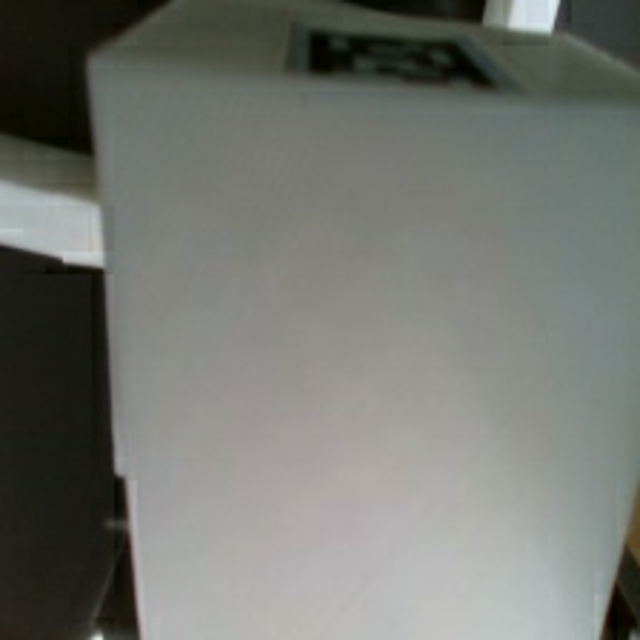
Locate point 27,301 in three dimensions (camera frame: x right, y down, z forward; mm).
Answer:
(-165, -4, 251)

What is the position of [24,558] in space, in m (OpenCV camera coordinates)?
(-0.207, 0.094, 0.310)

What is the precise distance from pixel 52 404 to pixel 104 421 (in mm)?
29

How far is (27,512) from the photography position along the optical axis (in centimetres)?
29.7

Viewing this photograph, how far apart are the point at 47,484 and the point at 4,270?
0.286 ft

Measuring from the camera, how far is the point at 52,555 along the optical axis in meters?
0.311

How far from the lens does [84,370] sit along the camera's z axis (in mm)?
265

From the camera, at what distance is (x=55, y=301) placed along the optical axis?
0.826ft

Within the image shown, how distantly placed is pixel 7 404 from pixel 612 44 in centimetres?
35.7

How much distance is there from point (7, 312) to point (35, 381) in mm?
28

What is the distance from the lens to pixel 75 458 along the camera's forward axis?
0.284 metres

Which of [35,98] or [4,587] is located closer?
[35,98]

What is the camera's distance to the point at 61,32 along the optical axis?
0.730 ft

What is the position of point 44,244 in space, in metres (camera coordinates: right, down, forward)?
(-0.131, -0.019, 0.212)

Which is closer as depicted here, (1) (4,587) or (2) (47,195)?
(2) (47,195)

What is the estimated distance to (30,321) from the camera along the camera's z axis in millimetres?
255

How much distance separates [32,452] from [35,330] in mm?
54

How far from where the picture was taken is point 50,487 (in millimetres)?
291

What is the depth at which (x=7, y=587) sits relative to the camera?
319 mm

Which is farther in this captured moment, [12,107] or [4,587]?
[4,587]

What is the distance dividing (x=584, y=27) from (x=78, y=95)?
0.257 metres
